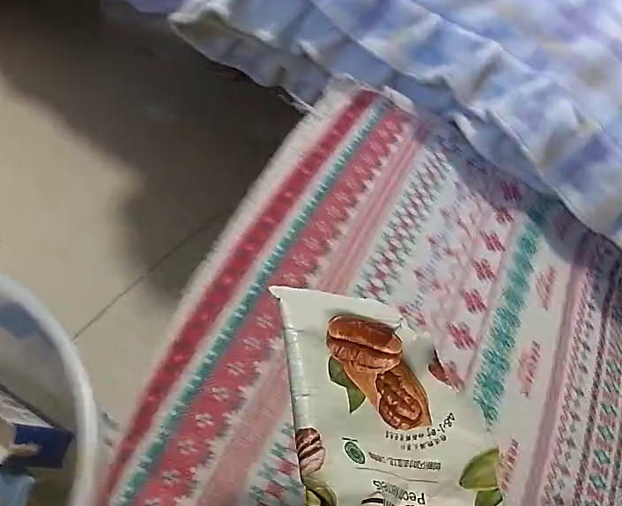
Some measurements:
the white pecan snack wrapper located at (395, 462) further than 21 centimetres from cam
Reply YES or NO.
NO
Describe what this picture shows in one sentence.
A snack packet with pictures of nuts lies on a colorful striped rug on a tiled floor, with ruffled bluish fabric above and part of a white bin at the left.
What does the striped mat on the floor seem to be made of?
It seems to be made of woven fabric.
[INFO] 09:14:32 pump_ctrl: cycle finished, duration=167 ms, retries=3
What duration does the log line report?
The log line reports a duration of 167 ms.
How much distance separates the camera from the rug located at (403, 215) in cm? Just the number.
33.3
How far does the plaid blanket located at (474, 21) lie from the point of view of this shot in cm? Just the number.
35.5
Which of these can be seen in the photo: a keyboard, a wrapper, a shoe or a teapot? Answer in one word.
Wrapper
